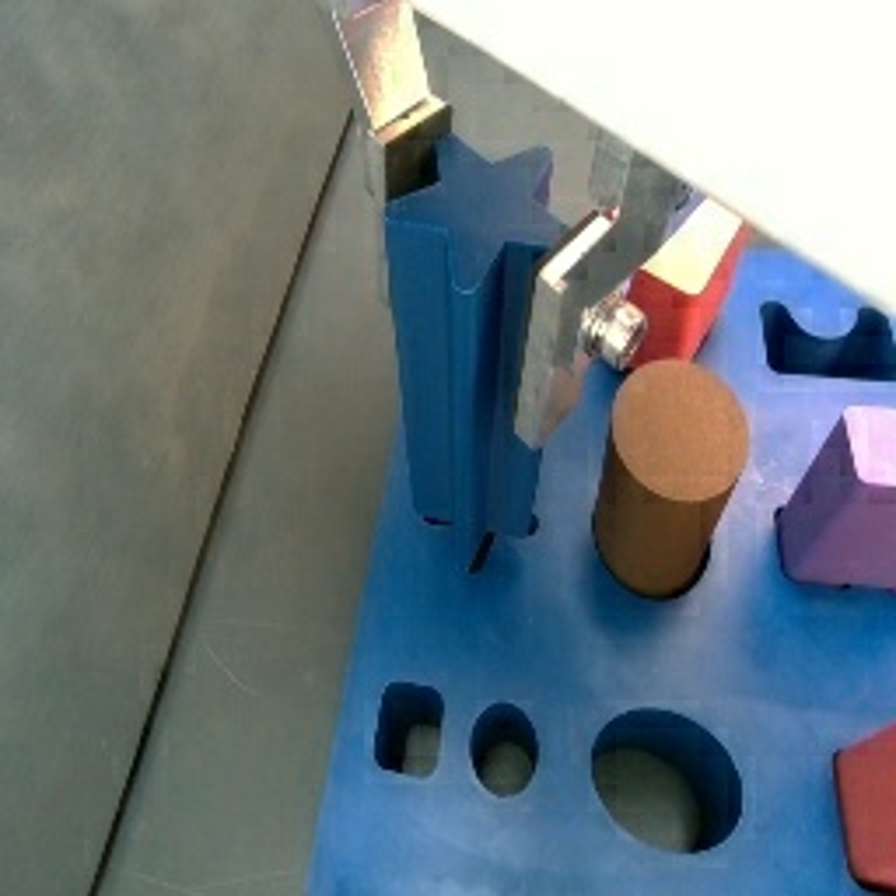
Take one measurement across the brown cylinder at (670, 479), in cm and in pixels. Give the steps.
Actual span ≈ 3.8 cm
Endpoints: (602, 467), (730, 491)
Span in pixels = √((730 − 602)² + (491 − 467)²) = 130 px
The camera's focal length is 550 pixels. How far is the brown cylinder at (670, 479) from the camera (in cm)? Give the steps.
Depth = focal length × actual span ÷ span in pixels = 550 × 3.8 ÷ 130 = 16.1 cm
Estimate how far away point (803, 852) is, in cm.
16.0
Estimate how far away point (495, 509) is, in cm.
18.4
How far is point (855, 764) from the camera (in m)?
0.163
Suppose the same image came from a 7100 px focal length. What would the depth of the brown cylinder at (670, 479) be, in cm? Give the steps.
Depth = focal length × actual span ÷ span in pixels = 7100 × 3.8 ÷ 130 = 207.5 cm
